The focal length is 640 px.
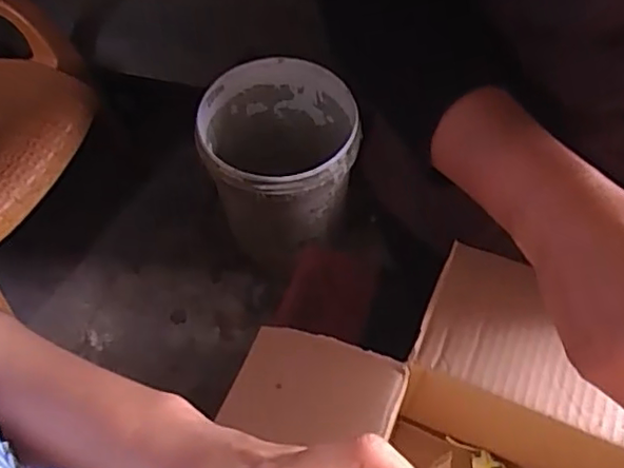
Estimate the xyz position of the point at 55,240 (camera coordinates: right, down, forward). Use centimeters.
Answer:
(-56.9, 1.5, 141.1)

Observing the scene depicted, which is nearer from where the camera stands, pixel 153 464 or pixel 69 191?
pixel 153 464

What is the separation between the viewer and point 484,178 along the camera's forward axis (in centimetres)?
34.4

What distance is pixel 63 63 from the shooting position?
1297 millimetres

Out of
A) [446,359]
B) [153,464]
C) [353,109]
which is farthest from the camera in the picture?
[353,109]

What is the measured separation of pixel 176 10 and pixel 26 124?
15.13 inches

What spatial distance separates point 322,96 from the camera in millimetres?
1282

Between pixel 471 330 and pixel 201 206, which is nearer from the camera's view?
pixel 471 330

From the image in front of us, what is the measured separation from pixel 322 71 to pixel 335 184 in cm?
23.6

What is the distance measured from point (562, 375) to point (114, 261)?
114.1 cm

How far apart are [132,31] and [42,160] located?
36.6 centimetres

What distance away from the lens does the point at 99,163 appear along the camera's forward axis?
4.460ft

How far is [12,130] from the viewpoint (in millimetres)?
1234

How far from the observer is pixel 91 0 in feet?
4.58

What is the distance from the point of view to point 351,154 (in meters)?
1.15

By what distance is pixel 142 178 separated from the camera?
4.474 feet

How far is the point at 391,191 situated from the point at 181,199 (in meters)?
0.79

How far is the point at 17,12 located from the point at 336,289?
0.98 metres

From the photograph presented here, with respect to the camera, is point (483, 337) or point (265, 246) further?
point (265, 246)

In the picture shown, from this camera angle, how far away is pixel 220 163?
1.13 m

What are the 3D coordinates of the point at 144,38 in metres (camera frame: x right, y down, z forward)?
(-0.363, -0.425, 1.384)

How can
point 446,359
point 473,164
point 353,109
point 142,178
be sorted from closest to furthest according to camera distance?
1. point 473,164
2. point 446,359
3. point 353,109
4. point 142,178

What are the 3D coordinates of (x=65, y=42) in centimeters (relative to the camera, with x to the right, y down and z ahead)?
(-51.1, -39.7, 132.2)
